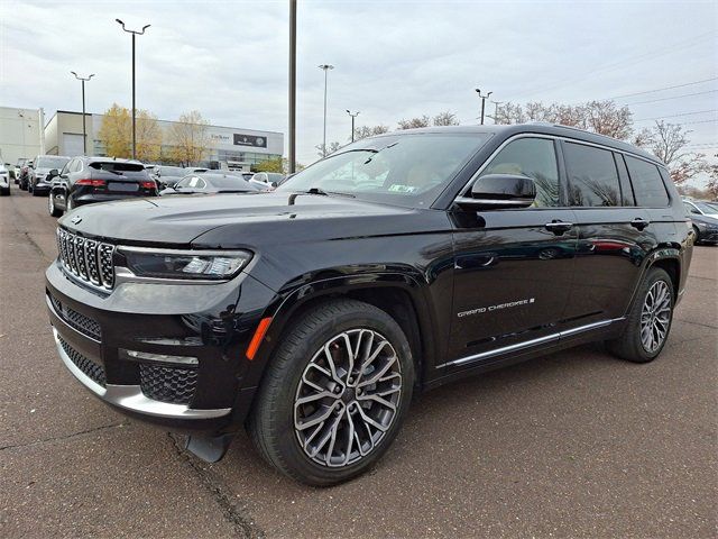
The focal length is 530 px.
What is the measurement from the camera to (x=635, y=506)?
7.87ft

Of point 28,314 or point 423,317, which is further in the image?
point 28,314

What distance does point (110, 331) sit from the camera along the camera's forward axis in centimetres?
211

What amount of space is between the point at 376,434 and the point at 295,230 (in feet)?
3.50

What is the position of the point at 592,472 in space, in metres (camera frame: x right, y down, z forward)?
(1.19, 1.03, 2.67)

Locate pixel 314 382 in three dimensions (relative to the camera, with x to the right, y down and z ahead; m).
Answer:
(-0.20, 0.50, 2.34)

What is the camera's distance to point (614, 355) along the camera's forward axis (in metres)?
4.52

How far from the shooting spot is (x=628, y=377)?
408 centimetres

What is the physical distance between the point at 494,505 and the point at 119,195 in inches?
416

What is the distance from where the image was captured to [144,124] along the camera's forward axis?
205 ft

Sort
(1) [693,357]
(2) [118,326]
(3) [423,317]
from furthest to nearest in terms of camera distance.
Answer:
1. (1) [693,357]
2. (3) [423,317]
3. (2) [118,326]

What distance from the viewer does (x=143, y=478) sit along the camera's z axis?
2426mm

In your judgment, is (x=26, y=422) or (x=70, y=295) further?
(x=26, y=422)

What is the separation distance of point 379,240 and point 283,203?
0.64 meters

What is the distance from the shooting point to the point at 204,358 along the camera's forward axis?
2037 millimetres

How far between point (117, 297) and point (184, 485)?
3.04 ft

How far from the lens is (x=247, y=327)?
6.73 ft

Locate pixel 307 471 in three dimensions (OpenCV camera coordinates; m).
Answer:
(-0.23, 0.89, 2.33)

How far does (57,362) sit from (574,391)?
3.69 metres

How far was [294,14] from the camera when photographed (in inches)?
486

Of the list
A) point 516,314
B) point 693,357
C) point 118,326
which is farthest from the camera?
point 693,357

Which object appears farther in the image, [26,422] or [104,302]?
[26,422]

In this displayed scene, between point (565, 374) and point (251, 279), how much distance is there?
296 centimetres
